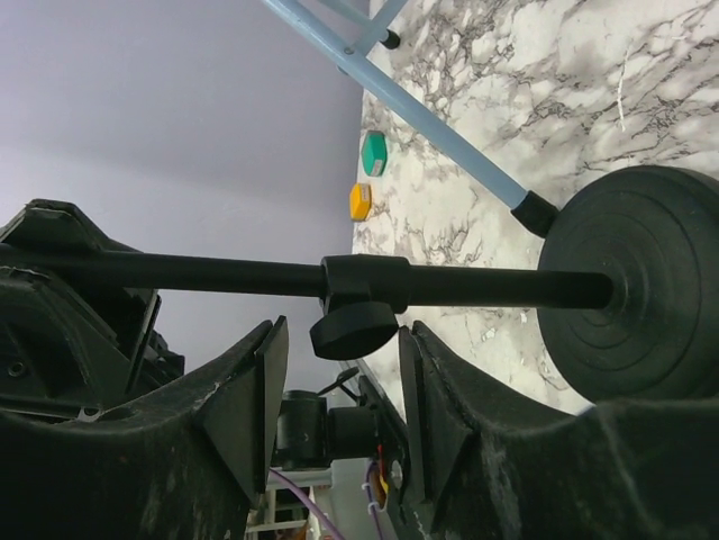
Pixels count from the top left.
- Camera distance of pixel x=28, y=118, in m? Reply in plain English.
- The z-distance from the camera to pixel x=28, y=118 is 0.635m.
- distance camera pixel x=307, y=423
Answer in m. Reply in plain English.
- The depth of pixel x=307, y=423 is 0.507m.
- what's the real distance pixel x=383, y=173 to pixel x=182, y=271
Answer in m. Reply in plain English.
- The direct distance between pixel x=383, y=173 and pixel x=182, y=271 works out to 0.455m.
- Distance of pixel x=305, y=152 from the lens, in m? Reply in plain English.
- From the lens, pixel x=305, y=152 is about 0.740m away.
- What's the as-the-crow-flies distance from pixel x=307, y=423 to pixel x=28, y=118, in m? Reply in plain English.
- A string stretched from pixel x=307, y=423 to pixel x=28, y=118 would measure 0.596m.
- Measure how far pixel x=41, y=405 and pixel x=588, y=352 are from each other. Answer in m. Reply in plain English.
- As the crow flies, pixel x=41, y=405 to pixel x=588, y=352 is 0.239m.
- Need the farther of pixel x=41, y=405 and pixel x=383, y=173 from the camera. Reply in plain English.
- Between pixel x=383, y=173 and pixel x=41, y=405, the one that lies farther from the camera is pixel x=383, y=173.
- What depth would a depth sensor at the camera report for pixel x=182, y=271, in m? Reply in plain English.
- Along the camera's viewing axis, pixel x=182, y=271 is 0.160m out.
